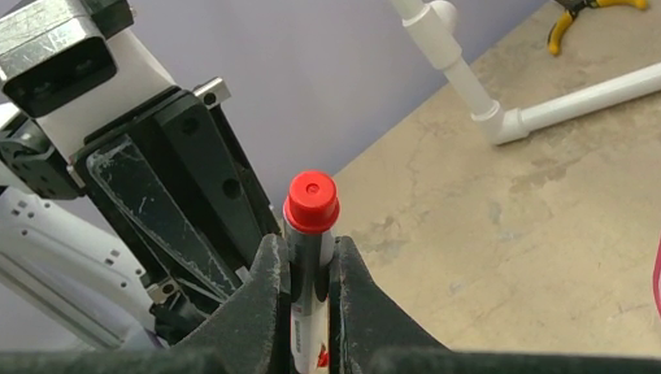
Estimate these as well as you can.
Prompt: Please report the distance between the lens and the spot at (623, 290). I need it in cm. Answer in JSON.
Response: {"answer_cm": 43.8}

Prompt: Compared with the spot at (621, 24), is the spot at (361, 96) closer to the camera? Answer in JSON.
Response: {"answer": false}

Prompt: Next: the spot at (55, 16) or the spot at (275, 11), which is closer to the camera? Answer in JSON.
Response: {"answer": "spot at (55, 16)"}

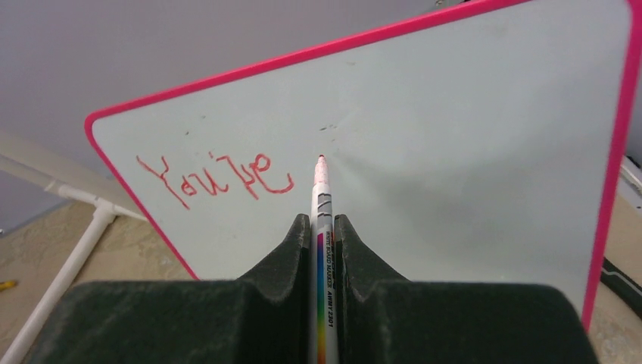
Prompt: Please report the distance between the lens and the spot at (528, 186). I need it in cm. Answer in JSON.
Response: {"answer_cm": 18.3}

Prompt: Compared with the spot at (246, 165), is the spot at (610, 15) closer to the camera? Answer in JSON.
Response: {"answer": true}

Prompt: Next: the spot at (66, 98) or the spot at (538, 211), which is closer to the camera? Answer in JSON.
Response: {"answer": "spot at (538, 211)"}

